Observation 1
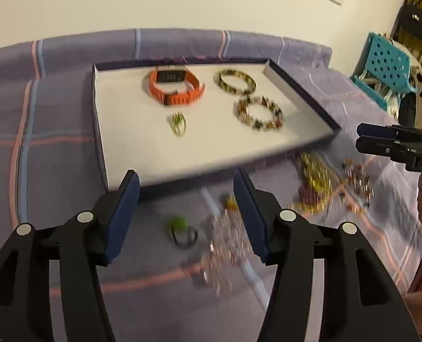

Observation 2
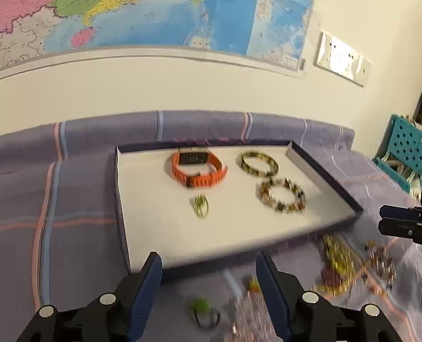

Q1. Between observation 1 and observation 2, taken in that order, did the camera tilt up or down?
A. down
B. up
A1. B.

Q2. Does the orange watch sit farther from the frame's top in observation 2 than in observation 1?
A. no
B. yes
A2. B.

